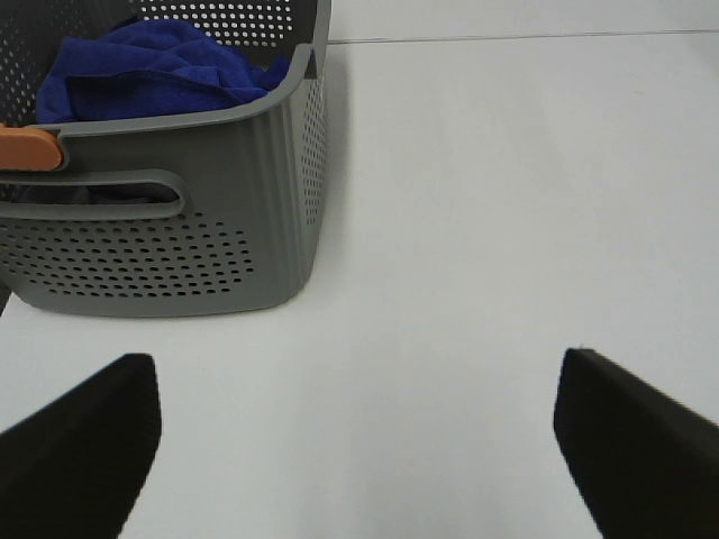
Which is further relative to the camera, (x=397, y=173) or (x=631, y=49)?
(x=631, y=49)

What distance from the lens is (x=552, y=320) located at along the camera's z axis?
42.3cm

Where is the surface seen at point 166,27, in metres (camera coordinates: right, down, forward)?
(-0.193, -0.221, 0.566)

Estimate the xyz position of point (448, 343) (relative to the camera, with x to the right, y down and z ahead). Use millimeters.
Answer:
(68, 72, 410)

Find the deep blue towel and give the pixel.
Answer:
(147, 67)

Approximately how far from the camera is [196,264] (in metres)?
0.372

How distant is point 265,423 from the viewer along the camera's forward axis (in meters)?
0.371

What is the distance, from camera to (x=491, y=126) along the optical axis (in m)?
0.580

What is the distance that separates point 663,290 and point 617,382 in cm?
39.2

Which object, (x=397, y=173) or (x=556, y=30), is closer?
(x=397, y=173)

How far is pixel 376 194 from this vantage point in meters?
0.514

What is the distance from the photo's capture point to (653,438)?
8.8 cm

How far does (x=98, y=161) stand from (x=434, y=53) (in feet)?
1.589

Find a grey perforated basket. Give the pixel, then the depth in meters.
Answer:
(215, 236), 0.351 meters

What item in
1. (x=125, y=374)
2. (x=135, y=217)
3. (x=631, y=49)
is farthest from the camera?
(x=631, y=49)

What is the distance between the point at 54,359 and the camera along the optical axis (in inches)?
15.88

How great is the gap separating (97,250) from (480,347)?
0.886 feet

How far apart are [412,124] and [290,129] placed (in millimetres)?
291

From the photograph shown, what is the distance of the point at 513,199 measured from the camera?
1.669ft
